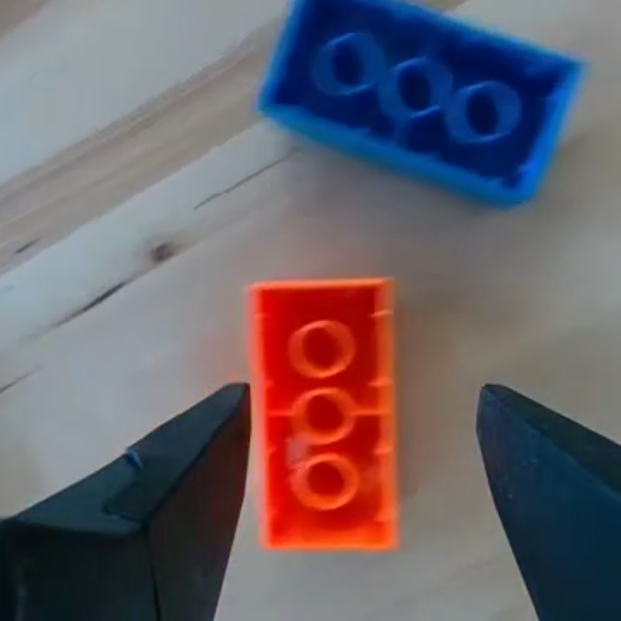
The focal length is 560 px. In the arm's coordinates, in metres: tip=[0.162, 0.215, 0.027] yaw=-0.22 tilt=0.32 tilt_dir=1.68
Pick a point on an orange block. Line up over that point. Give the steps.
Orange block: at (325, 402)
Where the gripper would land: (376, 394)
Error right in the picture: about -0.012 m
Error up in the picture: about -0.002 m
Picture right, in the arm's axes = (cos(yaw), sin(yaw)) = (cos(-0.22), sin(-0.22)) = (0.976, -0.218)
Picture up, in the arm's axes = (-sin(yaw), cos(yaw)) = (0.218, 0.976)
Move = error right * picture right + error up * picture up = -0.012 * (0.976, -0.218) + (-0.002) * (0.218, 0.976) = (-0.012, 0.001) m
Target = tip + move = (0.162, 0.215) + (-0.012, 0.001) = (0.150, 0.216) m
Distance to move = sqrt((-0.012)^2 + 0.001^2) = 0.012 m
Lined up to begin with (within 0.02 m)? 0.012 < 0.02, so yes
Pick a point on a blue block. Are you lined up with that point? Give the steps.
Blue block: at (425, 94)
Where the gripper would land: (376, 394)
Error right in the picture: about 0.011 m
Error up in the picture: about 0.069 m
Picture right, in the arm's axes = (cos(yaw), sin(yaw)) = (cos(-0.22), sin(-0.22)) = (0.976, -0.218)
Picture up, in the arm's axes = (-sin(yaw), cos(yaw)) = (0.218, 0.976)
Move = error right * picture right + error up * picture up = 0.011 * (0.976, -0.218) + 0.069 * (0.218, 0.976) = (0.026, 0.065) m
Target = tip + move = (0.162, 0.215) + (0.026, 0.065) = (0.188, 0.280) m
Distance to move = sqrt(0.026^2 + 0.065^2) = 0.070 m
Lined up (within 0.02 m)? 0.070 >= 0.02, so no
